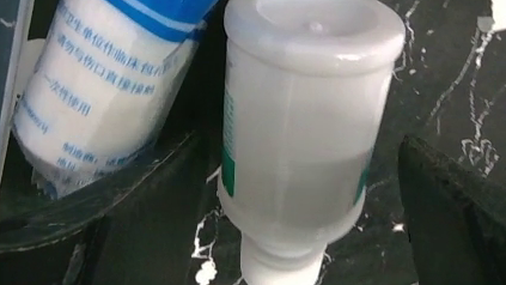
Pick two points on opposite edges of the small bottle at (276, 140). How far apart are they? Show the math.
True size: about 4.0 cm
Opposite edges: (224, 139), (374, 144)
Size in the image = sqrt((374 - 224)^2 + (144 - 139)^2) = 150 px
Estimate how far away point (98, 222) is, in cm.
7.8
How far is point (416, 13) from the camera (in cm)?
16.5
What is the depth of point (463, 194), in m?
0.093
